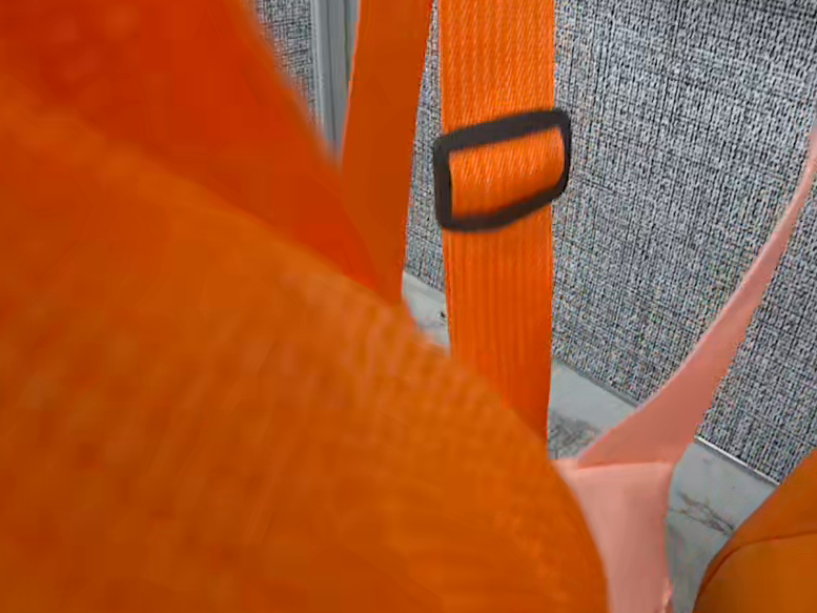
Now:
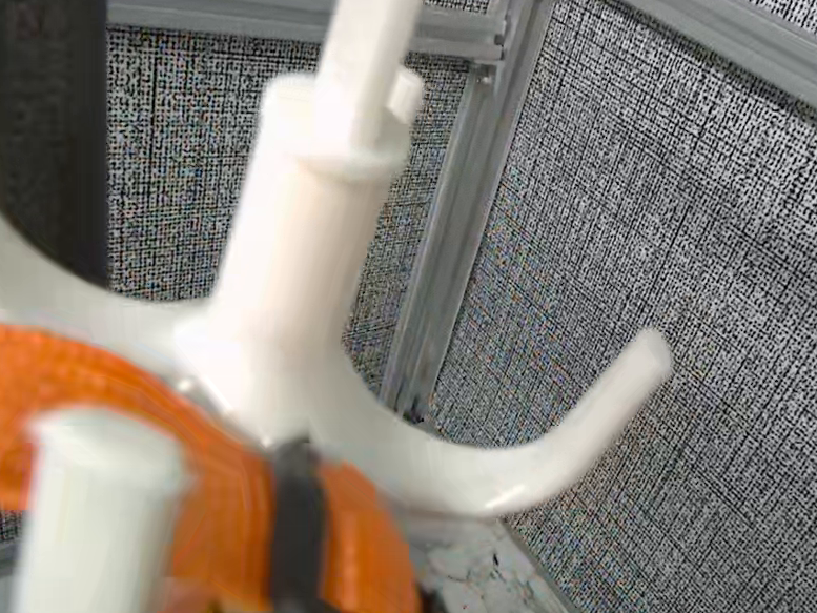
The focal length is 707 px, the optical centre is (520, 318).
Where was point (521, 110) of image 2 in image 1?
out of view
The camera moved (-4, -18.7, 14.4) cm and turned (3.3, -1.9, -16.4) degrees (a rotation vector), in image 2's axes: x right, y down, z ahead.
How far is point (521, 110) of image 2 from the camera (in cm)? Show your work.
Match in image 1: out of view, so can't triangulate
Depth by eye ≈ 63.4 cm
